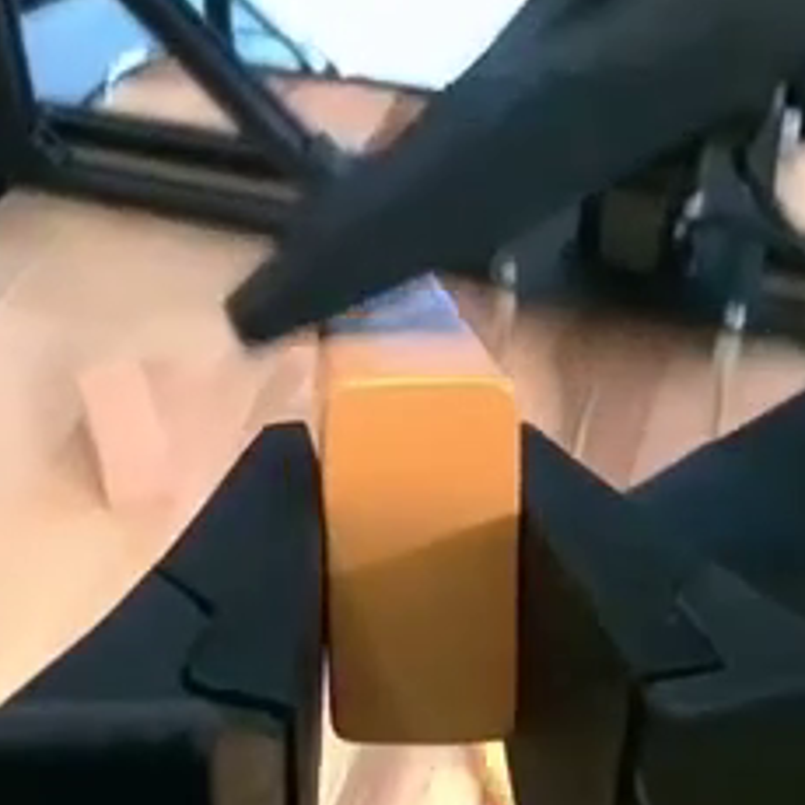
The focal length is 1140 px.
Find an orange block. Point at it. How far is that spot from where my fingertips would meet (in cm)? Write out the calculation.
Where the fingertips would meet: pixel (395, 472), depth ≈ 10.9 cm
Orange block: pixel (414, 386), depth ≈ 8.6 cm
Ahead = object depth - fingertip depth = 8.6 - 10.9 = -2.3 cm
Right of the fingertips ≈ -0.1 cm
Down from the fingertips ≈ -1.0 cm
Distance = √(ahead² + right² + down²) = √((-2.3)² + (-0.1)² + (-1.0)²) = 2.5 cm
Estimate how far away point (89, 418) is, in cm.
50.3
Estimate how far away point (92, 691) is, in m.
0.060
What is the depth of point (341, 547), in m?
0.085
